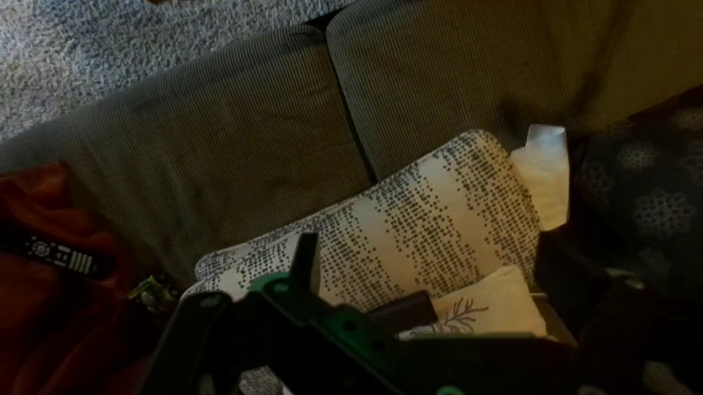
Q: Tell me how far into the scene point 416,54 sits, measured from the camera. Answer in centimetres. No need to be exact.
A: 66 centimetres
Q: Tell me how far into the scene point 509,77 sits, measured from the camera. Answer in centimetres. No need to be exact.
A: 68 centimetres
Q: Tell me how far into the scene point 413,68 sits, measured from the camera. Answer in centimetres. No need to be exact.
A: 67 centimetres
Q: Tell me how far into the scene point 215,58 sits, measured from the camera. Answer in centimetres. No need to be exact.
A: 71 centimetres
